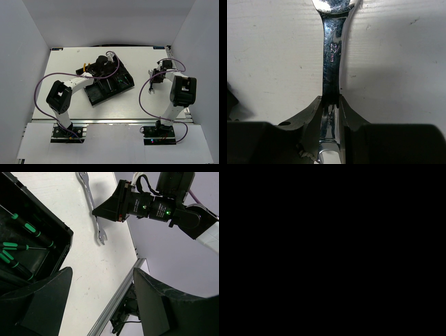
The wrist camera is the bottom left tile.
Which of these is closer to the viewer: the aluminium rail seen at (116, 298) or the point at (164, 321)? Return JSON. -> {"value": "point at (164, 321)"}
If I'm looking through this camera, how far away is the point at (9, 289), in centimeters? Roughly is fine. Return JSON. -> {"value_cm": 17}
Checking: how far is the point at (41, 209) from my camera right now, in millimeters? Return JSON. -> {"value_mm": 203}
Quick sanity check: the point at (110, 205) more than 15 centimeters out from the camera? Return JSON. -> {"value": true}
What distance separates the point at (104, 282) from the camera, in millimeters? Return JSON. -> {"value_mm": 448}
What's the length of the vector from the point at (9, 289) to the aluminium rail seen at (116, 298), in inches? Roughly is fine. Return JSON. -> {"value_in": 15}
